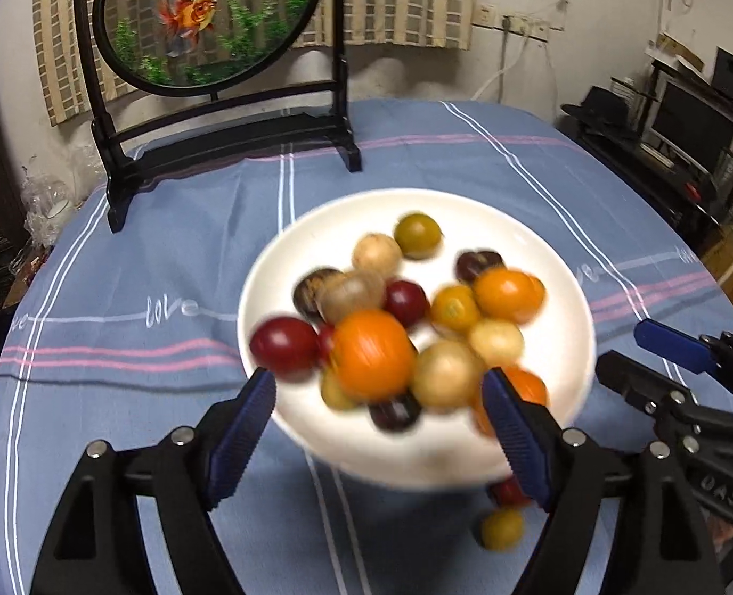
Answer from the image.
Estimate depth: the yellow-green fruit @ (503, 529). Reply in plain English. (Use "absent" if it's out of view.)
Somewhere near 0.130 meters.

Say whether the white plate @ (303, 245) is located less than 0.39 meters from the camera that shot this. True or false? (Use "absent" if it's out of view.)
true

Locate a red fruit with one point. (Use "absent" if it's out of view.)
(505, 492)

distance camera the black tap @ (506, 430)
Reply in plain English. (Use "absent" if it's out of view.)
absent

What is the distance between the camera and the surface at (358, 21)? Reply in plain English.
The camera is 0.682 meters from the surface at (358, 21).

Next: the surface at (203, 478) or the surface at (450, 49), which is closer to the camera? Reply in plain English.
The surface at (203, 478), by the look of it.

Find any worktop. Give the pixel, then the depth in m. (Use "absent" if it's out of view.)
(164, 415), 0.190 meters

